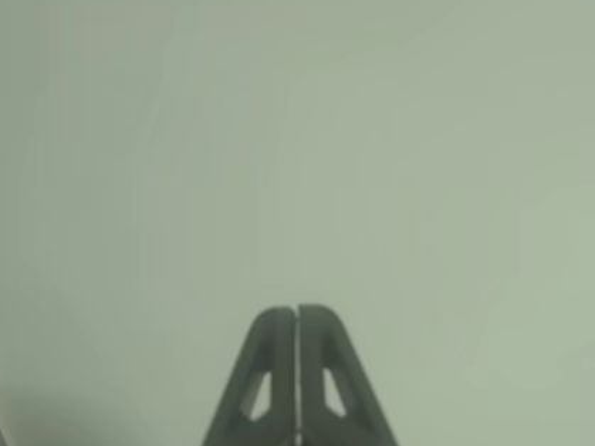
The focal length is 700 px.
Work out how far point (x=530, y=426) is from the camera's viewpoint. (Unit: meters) Estimated at 0.802 m.
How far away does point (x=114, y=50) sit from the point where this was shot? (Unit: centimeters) Its depth is about 63.8 cm.
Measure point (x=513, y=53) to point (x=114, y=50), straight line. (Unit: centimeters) approx 35.3 cm
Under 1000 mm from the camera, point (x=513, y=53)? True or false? True.
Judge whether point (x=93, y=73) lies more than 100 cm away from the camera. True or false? False.
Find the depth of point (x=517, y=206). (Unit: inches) Depth: 26.6 in.
